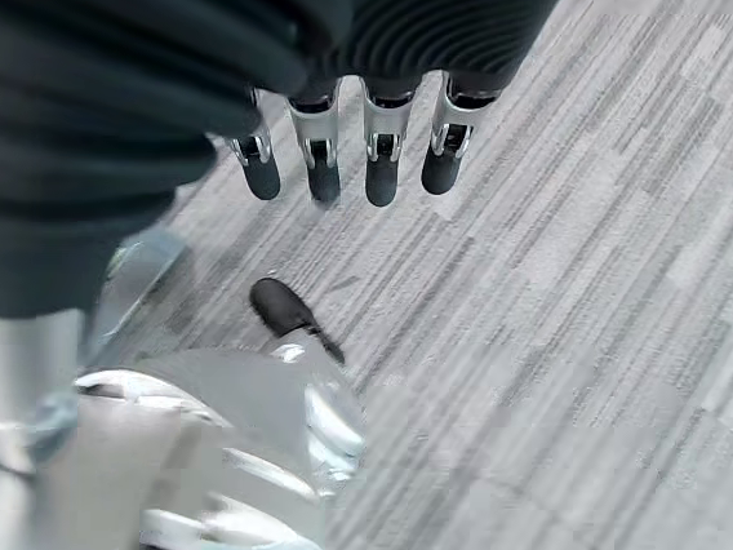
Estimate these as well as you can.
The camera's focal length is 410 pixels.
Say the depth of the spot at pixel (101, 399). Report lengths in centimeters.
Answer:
17.4
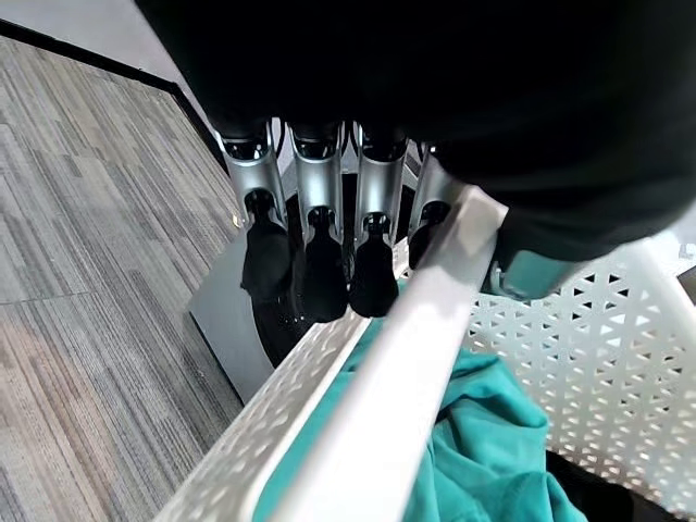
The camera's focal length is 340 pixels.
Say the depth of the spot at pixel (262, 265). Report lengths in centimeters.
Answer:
11.2
